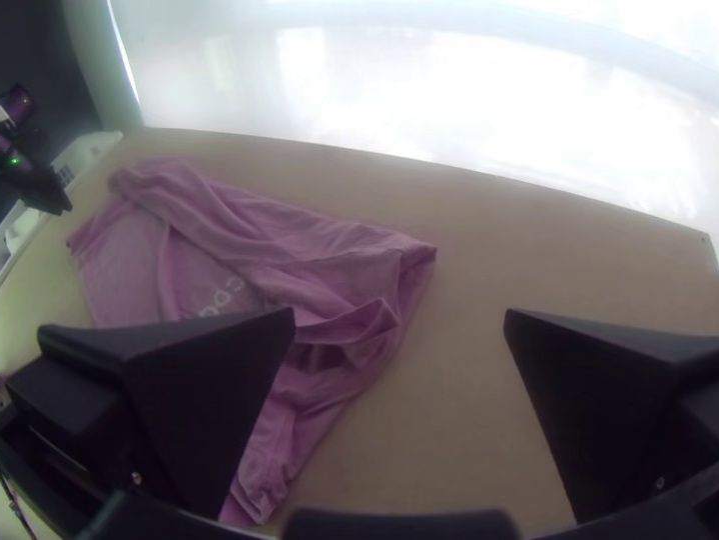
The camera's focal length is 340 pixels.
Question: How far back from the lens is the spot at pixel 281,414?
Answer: 10.2 in.

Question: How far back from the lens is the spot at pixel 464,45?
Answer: 18.9 in.

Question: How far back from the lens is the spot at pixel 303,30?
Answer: 23.0 in.

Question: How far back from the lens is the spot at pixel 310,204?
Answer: 16.8 in.

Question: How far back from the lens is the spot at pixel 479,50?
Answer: 18.7 in.

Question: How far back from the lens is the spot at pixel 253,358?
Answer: 3.4 in.

